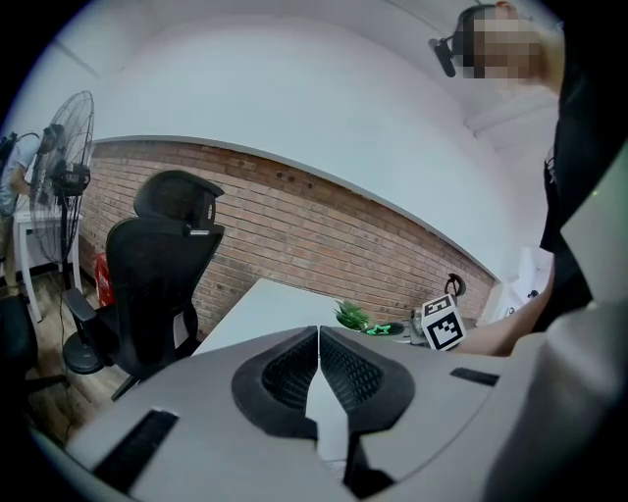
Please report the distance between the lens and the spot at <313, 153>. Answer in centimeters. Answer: 70.2
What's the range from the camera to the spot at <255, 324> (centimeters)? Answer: 46.3
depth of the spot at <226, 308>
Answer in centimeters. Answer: 87.1
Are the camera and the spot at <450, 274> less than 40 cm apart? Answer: no
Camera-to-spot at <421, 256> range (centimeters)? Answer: 105.7
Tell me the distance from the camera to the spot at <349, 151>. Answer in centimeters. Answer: 72.6
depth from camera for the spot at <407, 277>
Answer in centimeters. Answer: 106.0
